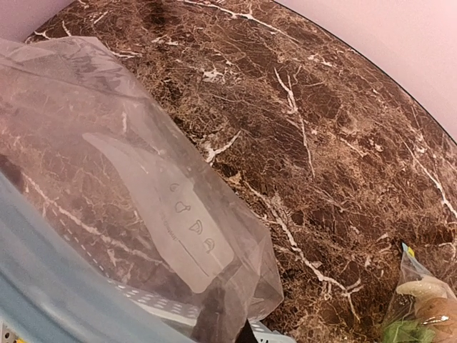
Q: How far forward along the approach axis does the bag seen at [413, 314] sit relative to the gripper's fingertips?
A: 38 millimetres or so.
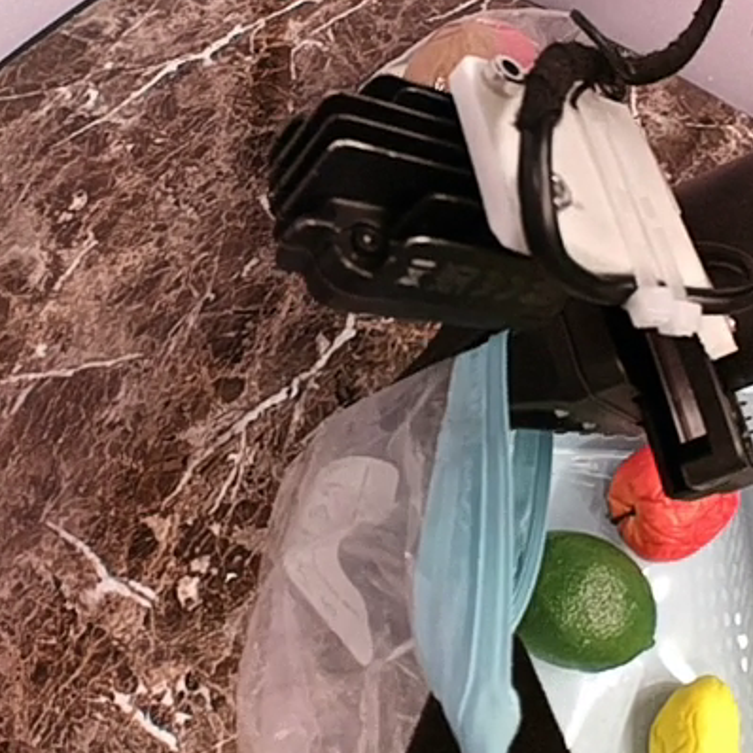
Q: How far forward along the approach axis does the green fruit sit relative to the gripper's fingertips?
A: 126 millimetres or so.
